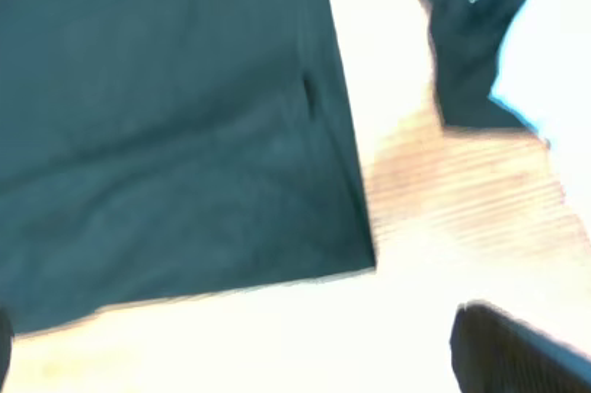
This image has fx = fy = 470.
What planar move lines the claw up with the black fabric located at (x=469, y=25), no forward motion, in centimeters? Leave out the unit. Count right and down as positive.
[15.0, -2.2]

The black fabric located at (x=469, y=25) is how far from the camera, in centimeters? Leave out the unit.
29.8

